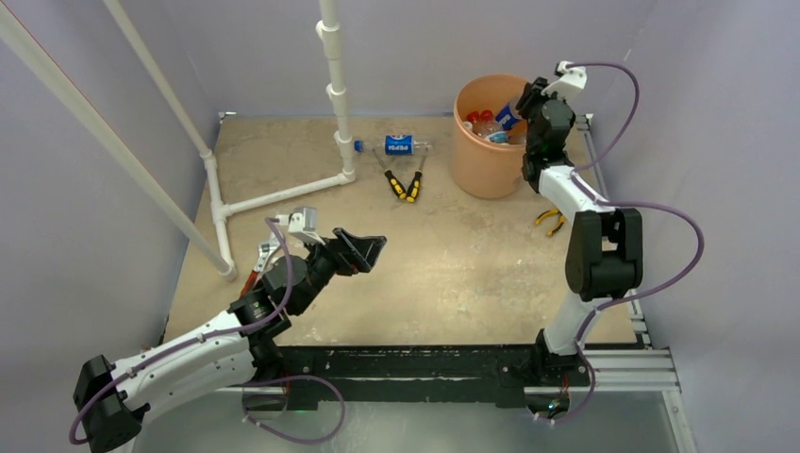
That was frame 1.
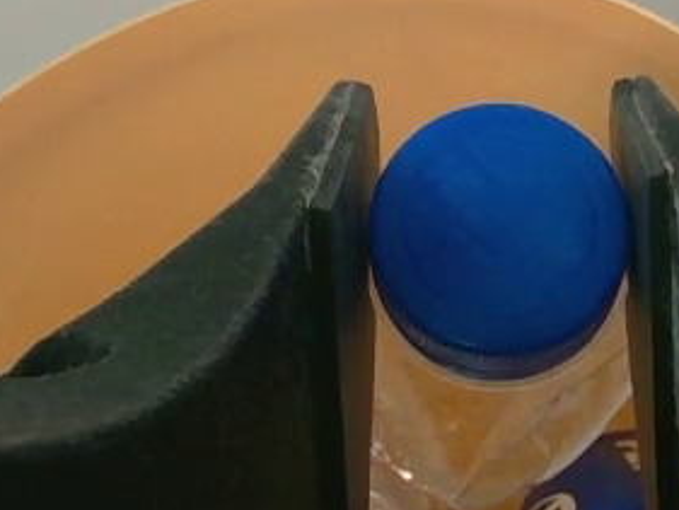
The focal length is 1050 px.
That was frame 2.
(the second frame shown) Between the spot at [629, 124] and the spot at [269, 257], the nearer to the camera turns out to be the spot at [269, 257].
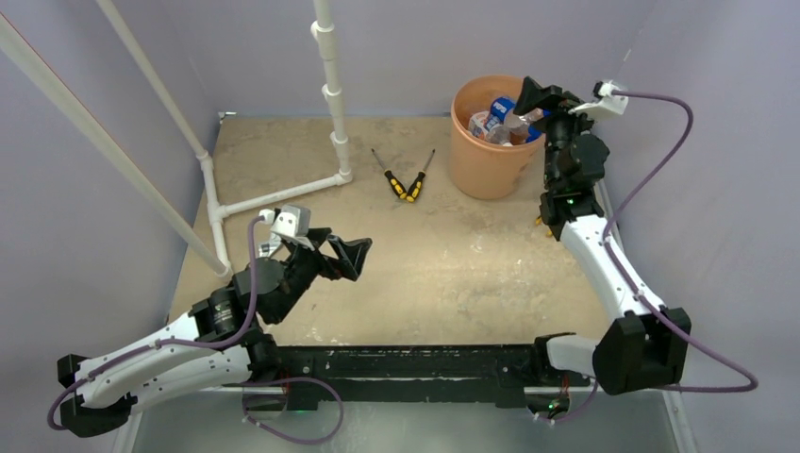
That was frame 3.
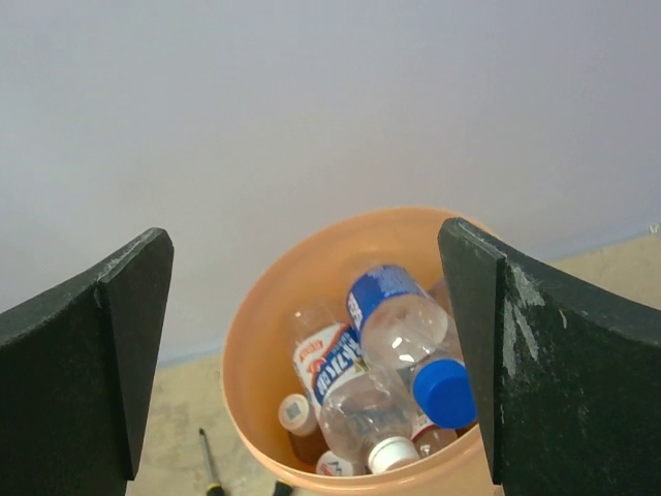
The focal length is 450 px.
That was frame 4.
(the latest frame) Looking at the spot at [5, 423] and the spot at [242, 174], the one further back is the spot at [242, 174].
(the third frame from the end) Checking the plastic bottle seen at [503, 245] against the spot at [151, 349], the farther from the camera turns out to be the plastic bottle seen at [503, 245].
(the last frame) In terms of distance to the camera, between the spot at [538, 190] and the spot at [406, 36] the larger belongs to the spot at [538, 190].
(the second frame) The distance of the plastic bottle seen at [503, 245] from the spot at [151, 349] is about 5.5 cm.
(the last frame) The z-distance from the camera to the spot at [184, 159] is 48.0 cm.
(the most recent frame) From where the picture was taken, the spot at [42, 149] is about 46.5 cm away.
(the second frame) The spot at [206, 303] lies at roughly 8.5 cm from the camera.
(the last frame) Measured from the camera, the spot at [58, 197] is 49.3 cm away.
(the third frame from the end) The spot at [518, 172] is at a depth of 12.4 cm.
